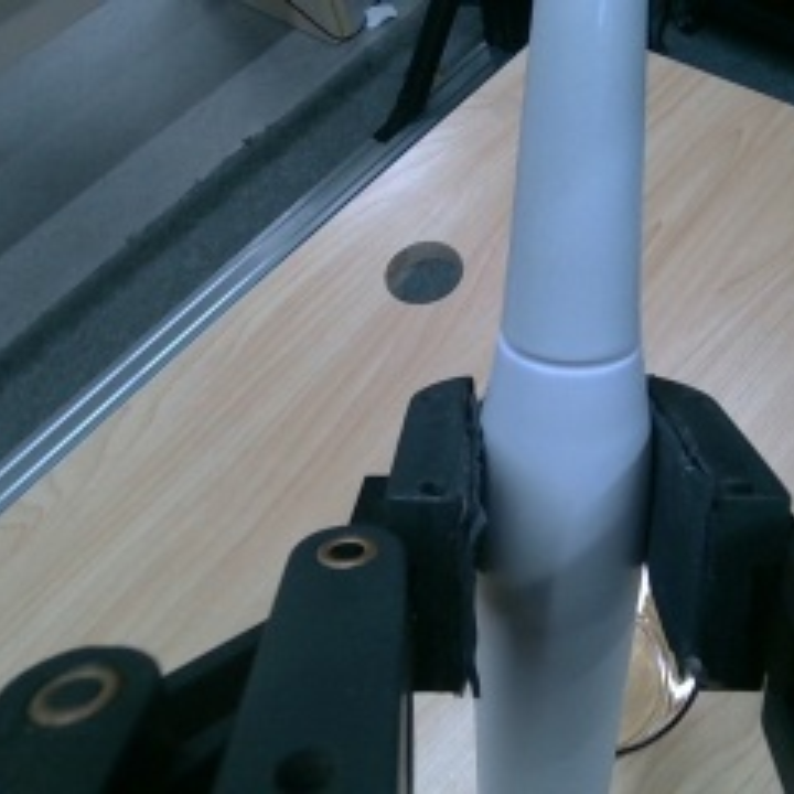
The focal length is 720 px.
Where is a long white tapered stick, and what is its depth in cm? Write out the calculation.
Position in the image: (567, 395)
Edges: (488, 394), (646, 399)
Size in pixels = sqrt((646 - 488)**2 + (399 - 394)**2) = 158 px
Actual size ~ 1.9 cm
Depth = focal length * actual size / size in pixels = 720 * 1.9 / 158 = 8.7 cm
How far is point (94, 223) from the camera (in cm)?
134.6
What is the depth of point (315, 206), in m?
1.315
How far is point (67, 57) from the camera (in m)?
1.619
